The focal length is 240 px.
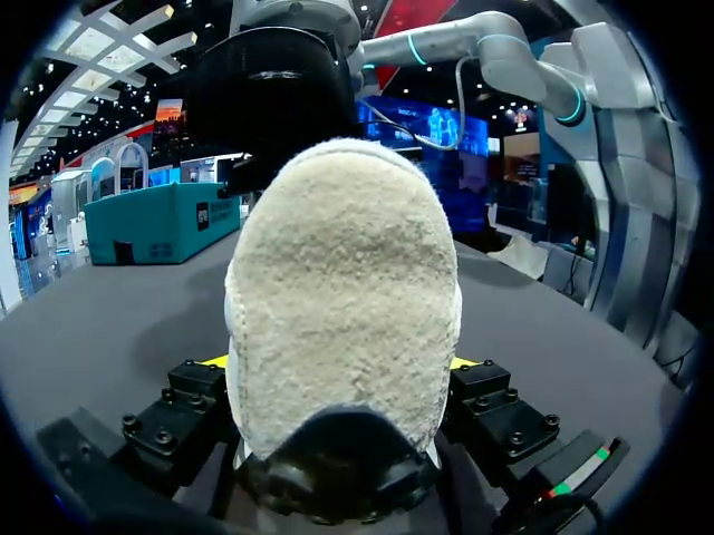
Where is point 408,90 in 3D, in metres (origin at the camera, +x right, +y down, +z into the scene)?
(1.214, -3.634, 3.763)

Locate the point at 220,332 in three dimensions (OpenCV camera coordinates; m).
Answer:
(-0.112, 0.057, 0.177)

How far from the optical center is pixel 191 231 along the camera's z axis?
0.364 metres

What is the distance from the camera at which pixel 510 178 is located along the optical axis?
357.3 centimetres

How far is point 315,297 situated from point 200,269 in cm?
35.1

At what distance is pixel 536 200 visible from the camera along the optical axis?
1.715 metres

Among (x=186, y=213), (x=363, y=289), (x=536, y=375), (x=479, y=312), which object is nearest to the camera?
(x=363, y=289)

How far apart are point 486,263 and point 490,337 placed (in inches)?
10.30

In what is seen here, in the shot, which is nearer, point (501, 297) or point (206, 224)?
point (501, 297)

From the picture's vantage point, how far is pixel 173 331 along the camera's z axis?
0.544 feet

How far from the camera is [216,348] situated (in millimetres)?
157

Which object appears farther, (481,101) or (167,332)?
(481,101)

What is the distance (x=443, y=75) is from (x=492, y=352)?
5417 millimetres

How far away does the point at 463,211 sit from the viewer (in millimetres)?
2654

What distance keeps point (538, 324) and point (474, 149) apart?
306.5 cm

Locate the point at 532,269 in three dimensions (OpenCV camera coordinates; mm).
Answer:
(1518, 18, 1533)

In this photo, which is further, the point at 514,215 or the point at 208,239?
the point at 514,215

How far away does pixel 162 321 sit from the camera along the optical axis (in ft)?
0.577

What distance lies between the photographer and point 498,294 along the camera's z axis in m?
0.265

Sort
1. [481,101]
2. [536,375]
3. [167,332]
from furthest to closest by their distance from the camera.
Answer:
[481,101] → [167,332] → [536,375]

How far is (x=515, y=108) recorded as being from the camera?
298.5 cm

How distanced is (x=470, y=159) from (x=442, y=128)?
21.30 inches

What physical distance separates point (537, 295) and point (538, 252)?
5.755 feet
